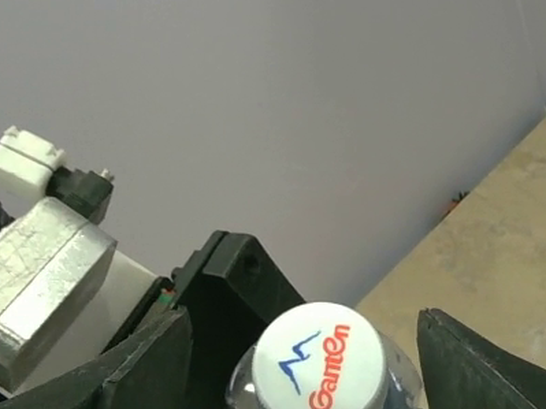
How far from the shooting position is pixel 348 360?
14.0cm

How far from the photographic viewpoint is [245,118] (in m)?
0.65

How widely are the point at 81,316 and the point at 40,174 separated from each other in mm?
48

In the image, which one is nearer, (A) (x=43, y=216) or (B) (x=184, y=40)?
(A) (x=43, y=216)

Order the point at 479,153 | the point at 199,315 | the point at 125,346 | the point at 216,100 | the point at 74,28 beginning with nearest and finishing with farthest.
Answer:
the point at 125,346 < the point at 199,315 < the point at 74,28 < the point at 216,100 < the point at 479,153

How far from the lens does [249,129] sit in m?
0.66

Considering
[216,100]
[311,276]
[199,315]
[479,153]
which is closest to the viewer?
[199,315]

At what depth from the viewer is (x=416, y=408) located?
0.15 metres

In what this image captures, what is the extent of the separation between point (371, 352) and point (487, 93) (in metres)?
0.76

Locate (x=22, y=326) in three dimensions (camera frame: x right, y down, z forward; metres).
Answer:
(-0.062, 0.030, 0.152)

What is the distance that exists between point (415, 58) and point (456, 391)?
0.69 metres

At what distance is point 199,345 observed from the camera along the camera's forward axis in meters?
0.22

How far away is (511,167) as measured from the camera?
0.82 m

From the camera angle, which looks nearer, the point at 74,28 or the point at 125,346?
the point at 125,346

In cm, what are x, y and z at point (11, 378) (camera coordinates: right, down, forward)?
(-6.6, 4.4, 15.8)

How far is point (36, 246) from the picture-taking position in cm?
16.2

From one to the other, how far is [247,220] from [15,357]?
55.1 centimetres

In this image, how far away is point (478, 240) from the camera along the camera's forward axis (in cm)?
76.4

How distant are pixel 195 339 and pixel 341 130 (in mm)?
534

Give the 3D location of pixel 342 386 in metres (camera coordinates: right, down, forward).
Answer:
(0.016, 0.042, 0.137)

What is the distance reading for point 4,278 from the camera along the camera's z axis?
6.16 inches

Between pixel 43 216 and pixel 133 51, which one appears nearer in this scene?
pixel 43 216

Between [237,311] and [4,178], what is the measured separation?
89 millimetres
